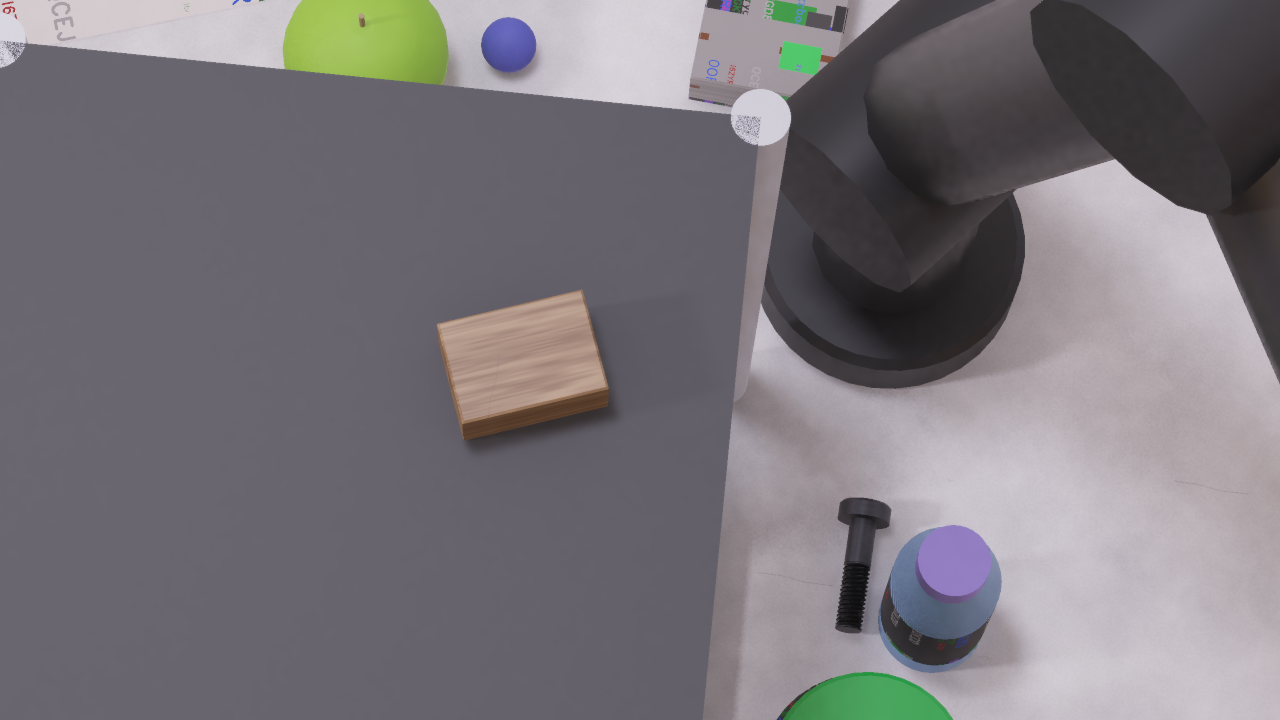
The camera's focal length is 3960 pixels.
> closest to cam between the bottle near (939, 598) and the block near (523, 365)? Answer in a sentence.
Pretty sure it's the block.
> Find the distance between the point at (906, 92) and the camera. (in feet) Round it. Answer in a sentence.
It's about 5 feet away.
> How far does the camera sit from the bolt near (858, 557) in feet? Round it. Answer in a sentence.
It's about 6 feet away.
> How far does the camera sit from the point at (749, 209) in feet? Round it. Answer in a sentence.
The depth is 5 feet.
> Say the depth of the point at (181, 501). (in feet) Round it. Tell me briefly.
Somewhere near 5 feet.
